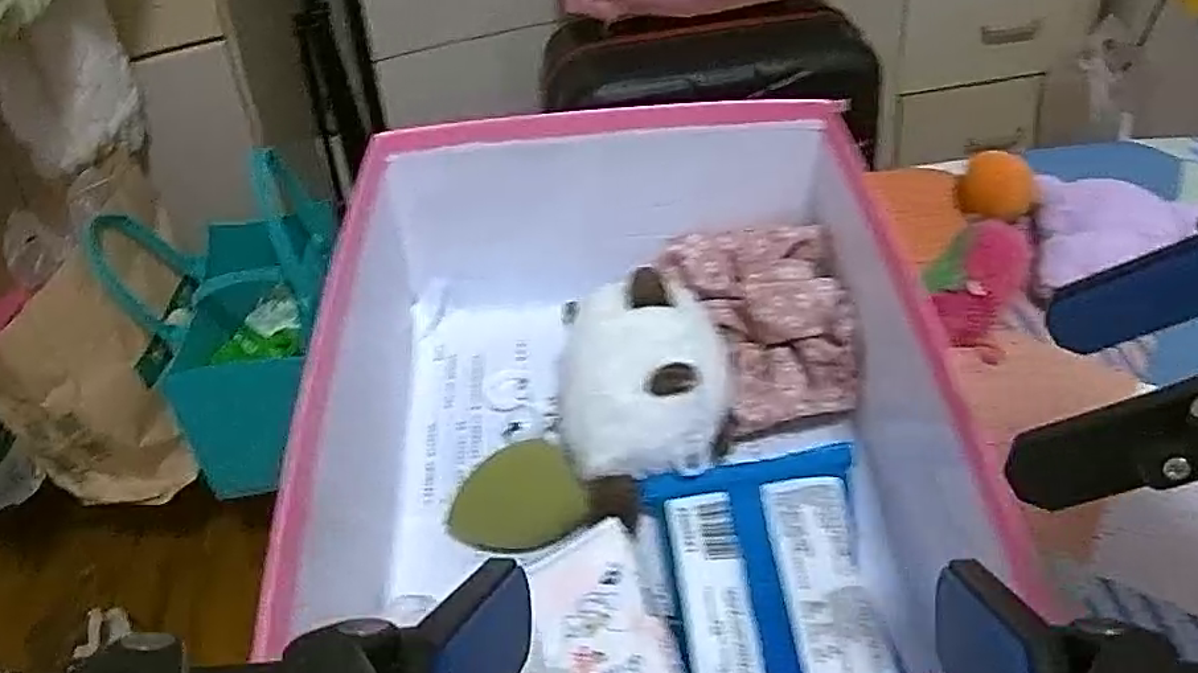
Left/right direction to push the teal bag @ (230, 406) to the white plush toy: right.
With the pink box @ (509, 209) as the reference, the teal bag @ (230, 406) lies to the left in the picture.
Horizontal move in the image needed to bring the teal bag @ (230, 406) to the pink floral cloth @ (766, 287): right.
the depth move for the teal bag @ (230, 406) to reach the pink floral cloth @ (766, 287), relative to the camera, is closer
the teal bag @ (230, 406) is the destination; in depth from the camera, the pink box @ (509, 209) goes farther
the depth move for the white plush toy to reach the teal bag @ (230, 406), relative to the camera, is farther
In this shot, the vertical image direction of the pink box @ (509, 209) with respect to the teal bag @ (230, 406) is up.
